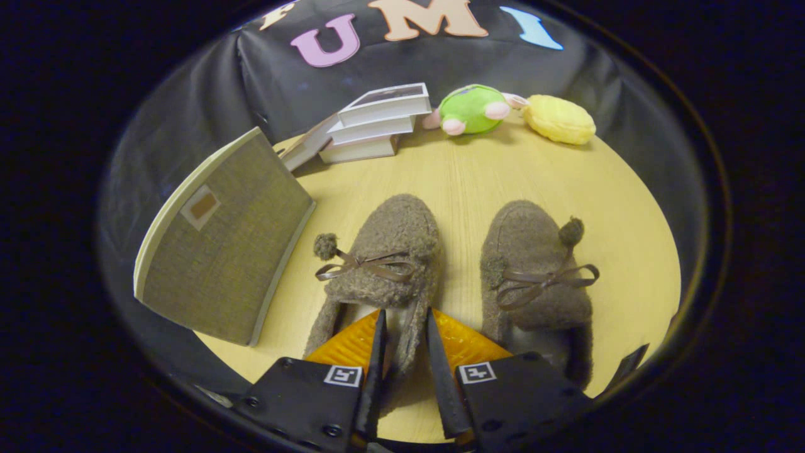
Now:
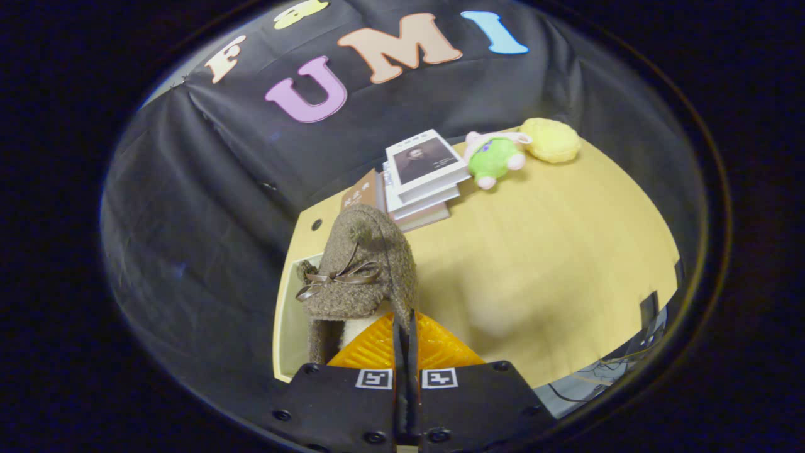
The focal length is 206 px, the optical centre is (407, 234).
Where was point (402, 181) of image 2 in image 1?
[353, 108]
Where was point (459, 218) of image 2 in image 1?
[404, 159]
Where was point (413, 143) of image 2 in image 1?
[395, 88]
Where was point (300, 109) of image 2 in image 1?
[315, 55]
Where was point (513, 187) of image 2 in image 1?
[491, 147]
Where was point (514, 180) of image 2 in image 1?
[495, 141]
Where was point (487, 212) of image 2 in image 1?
[439, 160]
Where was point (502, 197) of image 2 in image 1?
[472, 153]
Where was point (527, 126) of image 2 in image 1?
[533, 97]
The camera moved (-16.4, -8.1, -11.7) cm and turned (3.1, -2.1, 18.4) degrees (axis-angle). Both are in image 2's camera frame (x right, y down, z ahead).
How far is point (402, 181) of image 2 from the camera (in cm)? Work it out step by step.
Same point in image 1: (353, 108)
Lens distortion: too large to triangulate
Depth ≈ 45.8 cm
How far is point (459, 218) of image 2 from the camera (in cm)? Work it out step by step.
Same point in image 1: (404, 159)
Lens distortion: too large to triangulate
Depth ≈ 47.6 cm
